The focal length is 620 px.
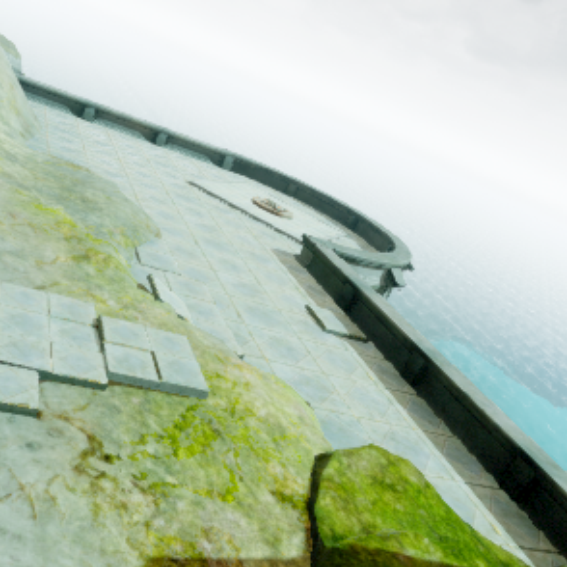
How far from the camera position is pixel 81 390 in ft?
26.4

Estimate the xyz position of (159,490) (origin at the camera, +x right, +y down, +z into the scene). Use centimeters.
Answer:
(-148, 242, 704)

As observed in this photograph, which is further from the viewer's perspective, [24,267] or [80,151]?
[80,151]

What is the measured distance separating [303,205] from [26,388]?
83.3 feet

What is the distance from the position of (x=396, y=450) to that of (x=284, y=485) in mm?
4363

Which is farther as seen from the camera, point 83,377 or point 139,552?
point 83,377

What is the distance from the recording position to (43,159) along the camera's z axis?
1812 centimetres

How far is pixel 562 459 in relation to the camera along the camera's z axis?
50083 millimetres

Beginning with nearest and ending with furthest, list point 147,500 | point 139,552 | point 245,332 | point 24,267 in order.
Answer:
point 139,552 → point 147,500 → point 24,267 → point 245,332

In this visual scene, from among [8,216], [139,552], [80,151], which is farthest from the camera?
[80,151]

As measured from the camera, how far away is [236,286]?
1643 cm

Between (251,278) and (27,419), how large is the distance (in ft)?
35.7

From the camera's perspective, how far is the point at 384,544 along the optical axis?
7.60 metres

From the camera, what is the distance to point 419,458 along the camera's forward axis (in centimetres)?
1230

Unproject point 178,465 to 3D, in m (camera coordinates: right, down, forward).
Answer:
(-1.35, 2.28, 7.61)

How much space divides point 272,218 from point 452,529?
17.7 metres

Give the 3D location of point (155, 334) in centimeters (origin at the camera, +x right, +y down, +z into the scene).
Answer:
(-217, 85, 1003)

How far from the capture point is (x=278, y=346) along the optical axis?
1408 centimetres

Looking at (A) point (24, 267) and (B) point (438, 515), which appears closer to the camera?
(B) point (438, 515)

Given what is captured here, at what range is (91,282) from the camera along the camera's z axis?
11.2 m

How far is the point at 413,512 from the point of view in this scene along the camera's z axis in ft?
29.5

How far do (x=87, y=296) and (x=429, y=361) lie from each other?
8.35 m

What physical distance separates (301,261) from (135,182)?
6566 mm
